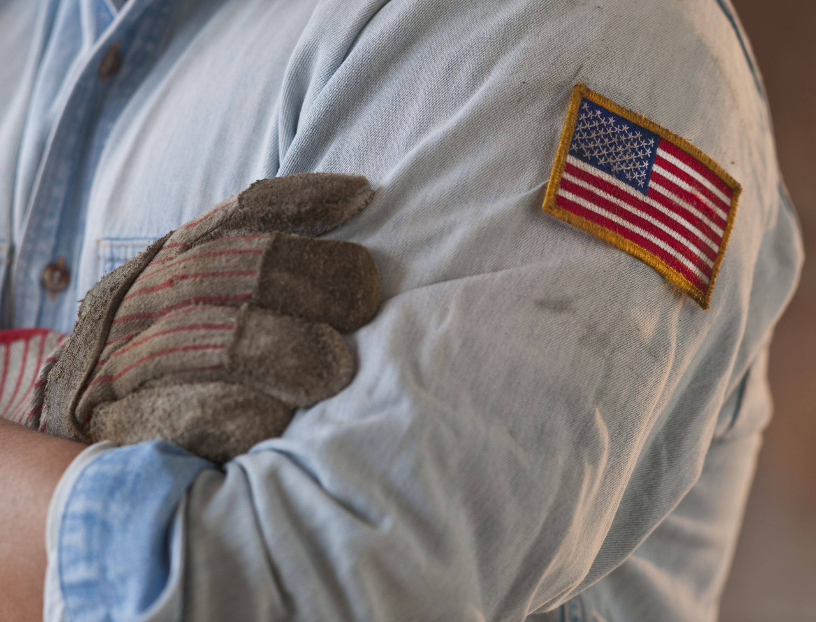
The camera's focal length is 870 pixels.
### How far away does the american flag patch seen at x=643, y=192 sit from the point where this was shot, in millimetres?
398 mm

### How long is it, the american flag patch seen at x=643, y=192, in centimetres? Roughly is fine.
9 cm

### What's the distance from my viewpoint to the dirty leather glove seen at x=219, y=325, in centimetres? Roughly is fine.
36 cm

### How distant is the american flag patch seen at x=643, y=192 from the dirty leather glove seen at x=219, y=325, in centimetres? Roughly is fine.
20 cm

